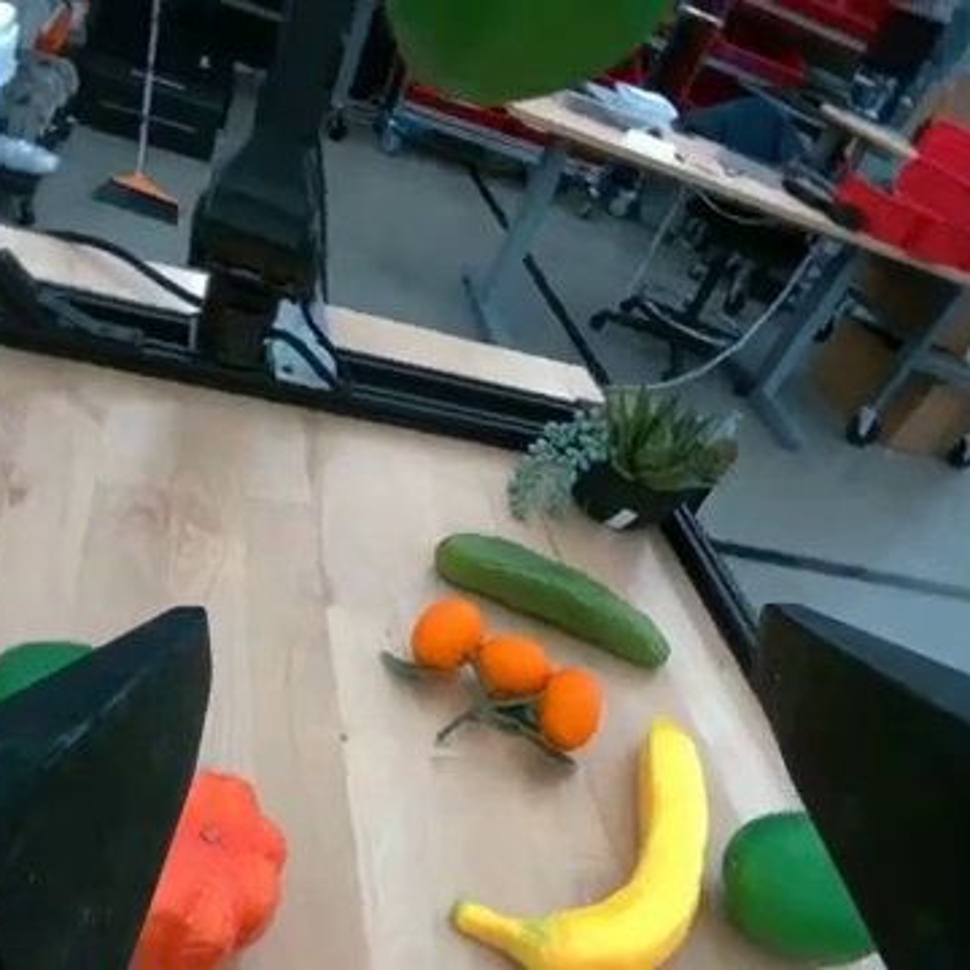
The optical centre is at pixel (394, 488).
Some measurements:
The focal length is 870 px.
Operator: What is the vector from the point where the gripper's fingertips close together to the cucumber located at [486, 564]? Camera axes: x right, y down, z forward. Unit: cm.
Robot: (4.6, 2.9, 44.4)
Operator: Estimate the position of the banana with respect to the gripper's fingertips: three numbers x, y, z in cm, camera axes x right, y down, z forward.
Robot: (8.8, 17.5, 26.7)
